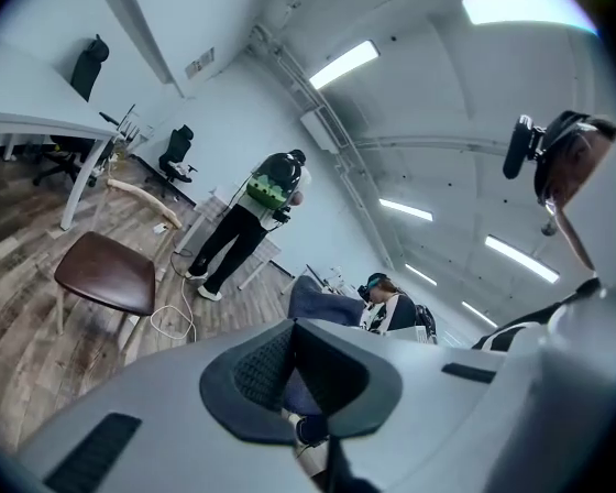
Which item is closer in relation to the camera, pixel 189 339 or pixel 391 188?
pixel 189 339

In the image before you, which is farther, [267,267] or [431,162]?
[267,267]

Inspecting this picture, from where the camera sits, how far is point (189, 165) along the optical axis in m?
2.376

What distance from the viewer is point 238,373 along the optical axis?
0.188ft

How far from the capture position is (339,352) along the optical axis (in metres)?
0.071

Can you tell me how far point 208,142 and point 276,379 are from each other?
11.723 feet

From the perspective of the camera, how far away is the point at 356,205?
4258mm

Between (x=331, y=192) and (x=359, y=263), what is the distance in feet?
8.465

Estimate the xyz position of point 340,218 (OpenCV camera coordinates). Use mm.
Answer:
(863, -741, 4345)

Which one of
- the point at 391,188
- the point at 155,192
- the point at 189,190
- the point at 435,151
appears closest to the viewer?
the point at 155,192

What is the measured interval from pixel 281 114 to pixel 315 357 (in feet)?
12.723

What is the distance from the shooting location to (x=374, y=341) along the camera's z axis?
0.252ft

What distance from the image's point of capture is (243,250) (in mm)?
1327

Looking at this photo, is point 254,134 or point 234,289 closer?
point 234,289

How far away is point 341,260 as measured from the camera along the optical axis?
4975 millimetres

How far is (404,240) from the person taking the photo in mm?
5255

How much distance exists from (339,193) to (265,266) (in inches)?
99.74

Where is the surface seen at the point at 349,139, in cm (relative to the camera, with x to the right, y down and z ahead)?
(78.2, -194.8, 269.2)

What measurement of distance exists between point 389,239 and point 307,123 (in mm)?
4058

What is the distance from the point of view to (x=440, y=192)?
2.784 meters

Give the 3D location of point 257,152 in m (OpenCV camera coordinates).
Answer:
(-0.966, -1.867, 2.917)

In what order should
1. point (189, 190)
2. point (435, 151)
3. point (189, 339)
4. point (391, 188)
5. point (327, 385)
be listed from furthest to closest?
point (391, 188), point (189, 190), point (435, 151), point (189, 339), point (327, 385)

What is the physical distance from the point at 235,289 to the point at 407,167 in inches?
149.80
